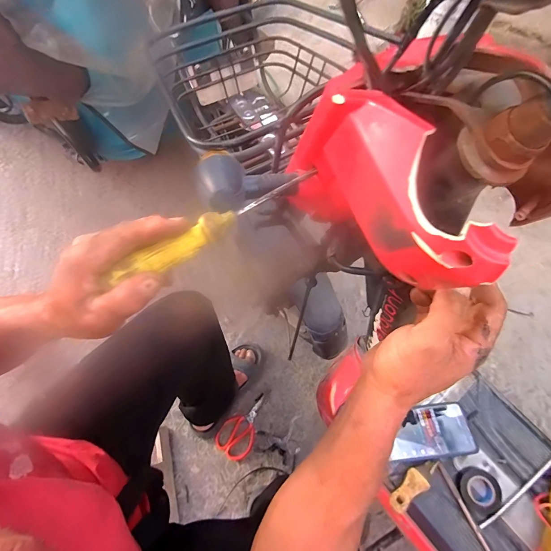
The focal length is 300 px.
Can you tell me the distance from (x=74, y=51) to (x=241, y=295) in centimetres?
72.0

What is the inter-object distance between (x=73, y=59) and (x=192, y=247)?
610 mm

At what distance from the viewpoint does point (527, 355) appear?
932mm

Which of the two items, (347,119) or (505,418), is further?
(505,418)

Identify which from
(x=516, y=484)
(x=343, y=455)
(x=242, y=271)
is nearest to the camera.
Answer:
(x=343, y=455)

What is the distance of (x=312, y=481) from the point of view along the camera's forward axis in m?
0.28

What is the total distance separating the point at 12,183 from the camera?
1.38 meters

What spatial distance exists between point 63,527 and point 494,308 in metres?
0.38

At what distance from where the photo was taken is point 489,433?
0.51 meters

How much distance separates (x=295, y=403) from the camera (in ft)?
2.91

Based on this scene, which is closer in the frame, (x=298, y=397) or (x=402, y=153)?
(x=402, y=153)

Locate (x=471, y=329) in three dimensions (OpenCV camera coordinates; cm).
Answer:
(15.5, 4.3, 23.8)

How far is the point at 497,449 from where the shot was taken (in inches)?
19.74

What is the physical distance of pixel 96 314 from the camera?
23.1 centimetres

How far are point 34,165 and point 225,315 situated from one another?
123.1cm

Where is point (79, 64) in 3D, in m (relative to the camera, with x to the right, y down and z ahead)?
(-0.386, -0.417, 0.591)

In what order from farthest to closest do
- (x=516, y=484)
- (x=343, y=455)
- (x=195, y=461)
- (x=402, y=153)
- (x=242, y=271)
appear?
(x=242, y=271) → (x=195, y=461) → (x=516, y=484) → (x=343, y=455) → (x=402, y=153)

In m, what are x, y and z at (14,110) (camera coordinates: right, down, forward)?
(-1.099, -0.695, 1.262)

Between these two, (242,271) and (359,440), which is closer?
(359,440)

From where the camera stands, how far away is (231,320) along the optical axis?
3.293 feet

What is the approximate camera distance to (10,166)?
142.7 centimetres

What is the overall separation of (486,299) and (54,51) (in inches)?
31.21

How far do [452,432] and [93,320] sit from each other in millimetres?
547
